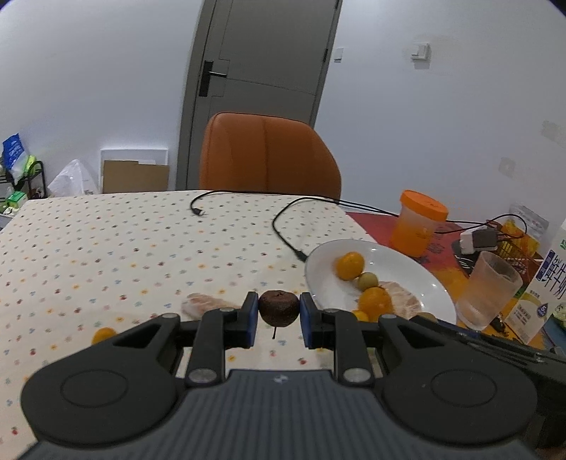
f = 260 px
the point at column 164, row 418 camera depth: 4 centimeters
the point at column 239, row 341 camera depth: 10 centimeters
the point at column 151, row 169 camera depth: 145 centimeters
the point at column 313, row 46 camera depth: 141 centimeters
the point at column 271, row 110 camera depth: 157 centimeters
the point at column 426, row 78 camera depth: 82 centimeters
